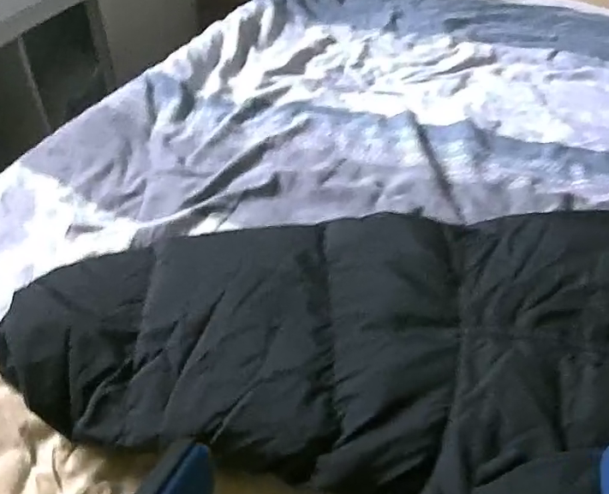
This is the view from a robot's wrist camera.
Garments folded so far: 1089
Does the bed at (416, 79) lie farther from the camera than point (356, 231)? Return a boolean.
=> true
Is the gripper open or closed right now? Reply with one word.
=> Open
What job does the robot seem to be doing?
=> It seems to be handling or folding a dark padded garment on a bed.
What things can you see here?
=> Black quilted garment, bed with patterned bedding, tan fabric, dark shelving, blue-and-black gripper tips
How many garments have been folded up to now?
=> So far, 1089 garments have been folded.
